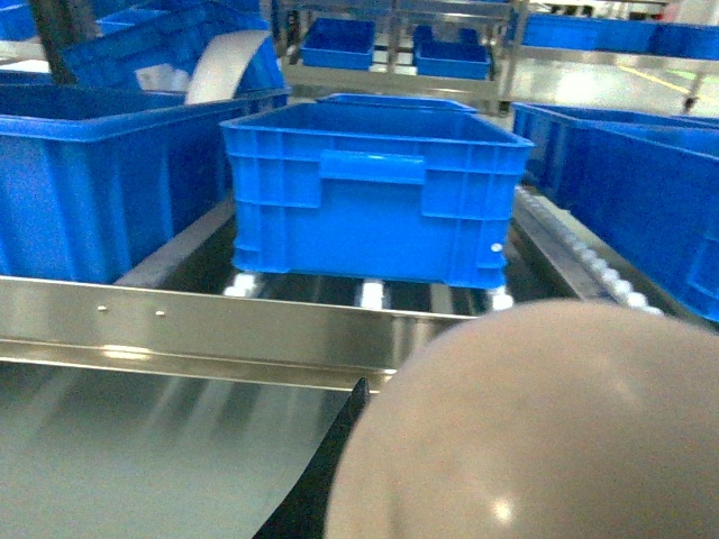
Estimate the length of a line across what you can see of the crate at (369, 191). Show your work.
True span ≈ 28.6 cm
Edge pixels: (235, 182), (511, 202)
Apparent span = √((511 - 235)² + (202 - 182)²) = 277 px
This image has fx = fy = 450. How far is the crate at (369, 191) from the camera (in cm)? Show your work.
Distance = focal length × true span / apparent span = 450 × 28.6 / 277 = 46.5 cm
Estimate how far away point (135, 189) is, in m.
0.470
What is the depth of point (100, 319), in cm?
42.8
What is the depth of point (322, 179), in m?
0.459
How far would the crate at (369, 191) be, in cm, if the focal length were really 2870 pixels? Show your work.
Distance = focal length × true span / apparent span = 2870 × 28.6 / 277 = 296.3 cm
